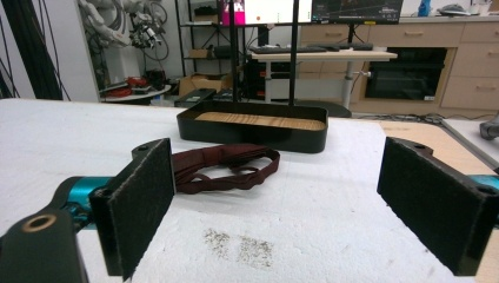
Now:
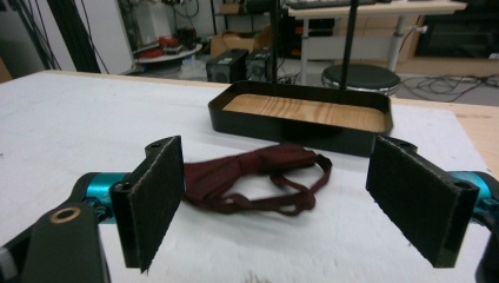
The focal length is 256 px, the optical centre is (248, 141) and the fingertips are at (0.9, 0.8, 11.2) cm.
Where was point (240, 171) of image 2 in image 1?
[203, 160]
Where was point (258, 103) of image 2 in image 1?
[221, 117]
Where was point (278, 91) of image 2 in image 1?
[238, 109]
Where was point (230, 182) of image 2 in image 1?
[194, 168]
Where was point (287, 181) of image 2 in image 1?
[243, 167]
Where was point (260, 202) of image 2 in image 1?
[219, 180]
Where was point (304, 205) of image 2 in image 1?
[255, 180]
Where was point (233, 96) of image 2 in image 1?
[199, 113]
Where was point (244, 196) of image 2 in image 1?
[206, 176]
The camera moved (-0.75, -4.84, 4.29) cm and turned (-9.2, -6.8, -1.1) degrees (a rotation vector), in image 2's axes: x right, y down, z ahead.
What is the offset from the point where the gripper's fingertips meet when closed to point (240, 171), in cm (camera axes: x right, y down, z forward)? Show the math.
In image 1: (203, 160)
Lens distortion: small
Corrected for the turn = (203, 160) rotated by (9.2, 6.8, 1.1) degrees = (234, 118)
Shift in y = 118 - 171 = -53 px
Pixels from centre = 118 - 141 = -23 px
Depth = (focal length · move down - pixels from centre · move ahead) / shift = (256 · (-4.84) - (-23) · 4.29) / (-53) = (-1239.04 - (-98.67)) / (-53) = -1140.37 / (-53) = 21.5 cm
Right of the camera = (x - centre x) · depth / focal length = (240 - 248) · 21.5 / 256 = -0.7 cm
Down from the camera = (y - centre y) · depth / focal length = (171 - 141) · 21.5 / 256 = 2.5 cm
From the fingertips = (right, down, depth) - fingertips = (-0.7, 2.5, 21.5) - (0.9, 0.8, 11.2) = (-1.6, 1.7, 10.3) cm
Is that point where the fingertips would close? no
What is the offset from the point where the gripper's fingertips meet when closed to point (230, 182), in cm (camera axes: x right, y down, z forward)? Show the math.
In image 1: (194, 168)
Lens distortion: small
Corrected for the turn = (194, 168) rotated by (9.2, 6.8, 1.1) degrees = (225, 126)
Shift in y = 126 - 182 = -56 px
Pixels from centre = 126 - 141 = -15 px
Depth = (focal length · move down - pixels from centre · move ahead) / shift = (256 · (-4.84) - (-15) · 4.29) / (-56) = (-1239.04 - (-64.35)) / (-56) = -1174.69 / (-56) = 21.0 cm
Right of the camera = (x - centre x) · depth / focal length = (230 - 248) · 21.0 / 256 = -1.5 cm
Down from the camera = (y - centre y) · depth / focal length = (182 - 141) · 21.0 / 256 = 3.4 cm
From the fingertips = (right, down, depth) - fingertips = (-1.5, 3.4, 21.0) - (0.9, 0.8, 11.2) = (-2.4, 2.6, 9.8) cm
Is that point where the fingertips would close? no
